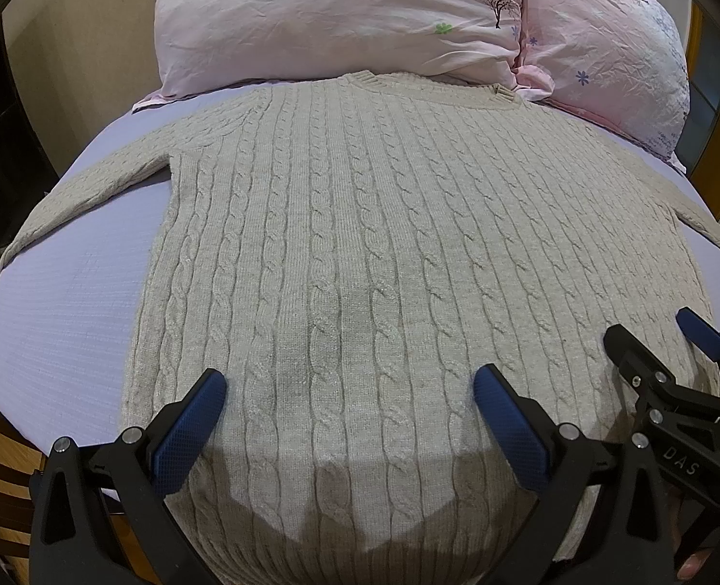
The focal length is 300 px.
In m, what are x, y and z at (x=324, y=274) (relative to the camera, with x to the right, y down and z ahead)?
(-0.016, -0.008, 0.137)

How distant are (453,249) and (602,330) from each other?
9.6 cm

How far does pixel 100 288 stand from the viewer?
0.141m

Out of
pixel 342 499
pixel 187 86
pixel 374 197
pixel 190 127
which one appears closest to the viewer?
pixel 342 499

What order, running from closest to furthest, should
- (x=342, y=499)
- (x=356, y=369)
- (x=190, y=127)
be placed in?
(x=342, y=499) < (x=356, y=369) < (x=190, y=127)

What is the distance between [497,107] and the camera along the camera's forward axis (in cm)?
26.2

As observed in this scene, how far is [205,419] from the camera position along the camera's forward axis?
0.296ft

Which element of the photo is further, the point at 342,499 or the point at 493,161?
the point at 493,161

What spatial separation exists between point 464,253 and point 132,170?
0.273 m

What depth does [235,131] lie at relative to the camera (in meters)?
0.216

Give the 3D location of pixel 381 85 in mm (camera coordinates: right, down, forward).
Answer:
(26, -228, 272)

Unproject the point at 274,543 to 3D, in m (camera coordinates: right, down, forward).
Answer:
(-0.030, 0.093, 0.078)

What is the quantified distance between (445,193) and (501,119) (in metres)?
0.164

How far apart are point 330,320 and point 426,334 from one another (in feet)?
0.133

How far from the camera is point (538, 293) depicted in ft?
0.437

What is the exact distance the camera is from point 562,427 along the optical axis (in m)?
0.068

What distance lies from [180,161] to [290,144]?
8.9cm

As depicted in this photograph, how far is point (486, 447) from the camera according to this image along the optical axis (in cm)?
9.7

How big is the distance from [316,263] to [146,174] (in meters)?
0.195

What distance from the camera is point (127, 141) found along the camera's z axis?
9.79 inches

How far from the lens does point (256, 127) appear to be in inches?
8.66

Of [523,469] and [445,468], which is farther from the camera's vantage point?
[445,468]

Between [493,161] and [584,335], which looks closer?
[584,335]
